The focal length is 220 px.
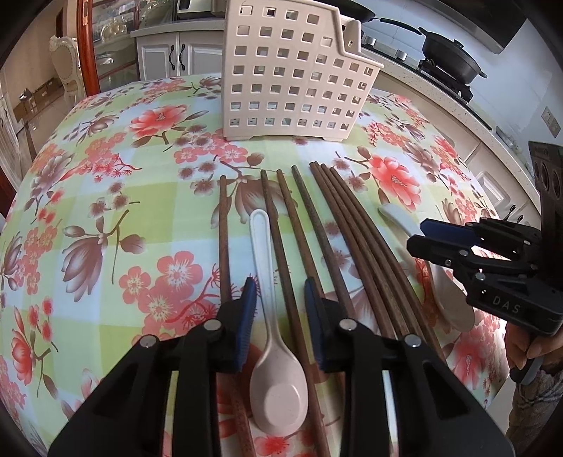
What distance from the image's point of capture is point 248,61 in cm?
13.2

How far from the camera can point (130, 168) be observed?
16.5 cm

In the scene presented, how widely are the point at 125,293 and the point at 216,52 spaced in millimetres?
837

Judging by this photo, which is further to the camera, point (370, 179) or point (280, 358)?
point (370, 179)

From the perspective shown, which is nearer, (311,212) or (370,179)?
(311,212)

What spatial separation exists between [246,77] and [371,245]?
0.563 ft

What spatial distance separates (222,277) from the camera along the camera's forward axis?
0.432 feet

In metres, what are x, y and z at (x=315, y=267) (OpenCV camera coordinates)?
(0.024, 0.025, 0.147)

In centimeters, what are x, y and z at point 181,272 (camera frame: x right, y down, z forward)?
(-6.4, 2.6, 12.8)

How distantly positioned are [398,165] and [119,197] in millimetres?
309

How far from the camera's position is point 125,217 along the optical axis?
13.9 cm

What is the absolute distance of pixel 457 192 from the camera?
0.828 feet

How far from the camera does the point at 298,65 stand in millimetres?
143

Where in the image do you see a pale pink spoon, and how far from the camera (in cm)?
(274, 352), 9.9 cm

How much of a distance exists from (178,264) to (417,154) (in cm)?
34.4

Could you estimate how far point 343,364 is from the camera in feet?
0.205

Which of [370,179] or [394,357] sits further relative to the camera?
[370,179]

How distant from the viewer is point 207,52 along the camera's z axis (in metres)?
0.574

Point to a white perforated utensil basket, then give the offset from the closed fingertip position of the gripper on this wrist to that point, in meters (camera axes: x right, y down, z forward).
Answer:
(291, 70), offset (0.010, -0.171, 0.016)
